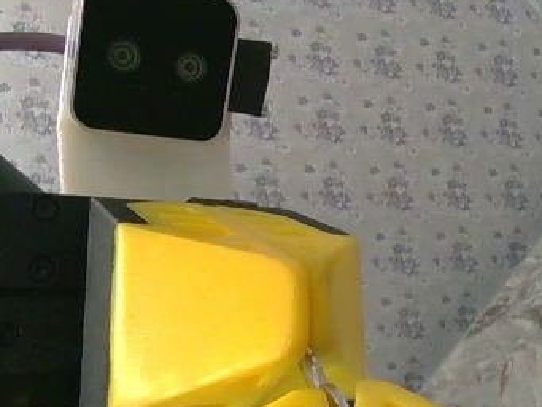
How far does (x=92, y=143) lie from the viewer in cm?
15.5

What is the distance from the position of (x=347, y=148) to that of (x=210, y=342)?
69.2 cm

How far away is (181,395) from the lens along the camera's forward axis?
97 mm

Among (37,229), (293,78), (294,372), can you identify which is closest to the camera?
(294,372)

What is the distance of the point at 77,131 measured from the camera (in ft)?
0.51

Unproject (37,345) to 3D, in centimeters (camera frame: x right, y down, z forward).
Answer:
(-5.2, 3.2, 14.6)

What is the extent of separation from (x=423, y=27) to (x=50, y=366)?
2.405ft

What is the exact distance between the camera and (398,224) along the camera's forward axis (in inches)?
30.87

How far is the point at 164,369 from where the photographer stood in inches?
3.89

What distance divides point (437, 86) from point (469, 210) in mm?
168

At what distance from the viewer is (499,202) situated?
0.80m

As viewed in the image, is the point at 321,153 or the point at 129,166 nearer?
the point at 129,166

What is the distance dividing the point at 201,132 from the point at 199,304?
0.245 ft

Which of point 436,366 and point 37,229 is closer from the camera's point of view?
point 37,229

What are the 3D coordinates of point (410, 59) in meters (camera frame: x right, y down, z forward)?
(0.181, -0.186, 0.783)

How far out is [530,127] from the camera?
0.81m

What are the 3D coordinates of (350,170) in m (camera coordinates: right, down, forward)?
(0.100, -0.041, 0.774)

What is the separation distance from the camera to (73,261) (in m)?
0.15

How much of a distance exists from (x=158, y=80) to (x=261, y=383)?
0.303 feet

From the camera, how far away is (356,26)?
771 mm

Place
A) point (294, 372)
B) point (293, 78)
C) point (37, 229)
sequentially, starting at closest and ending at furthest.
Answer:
point (294, 372)
point (37, 229)
point (293, 78)

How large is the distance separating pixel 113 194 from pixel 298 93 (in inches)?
24.55

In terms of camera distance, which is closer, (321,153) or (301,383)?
(301,383)
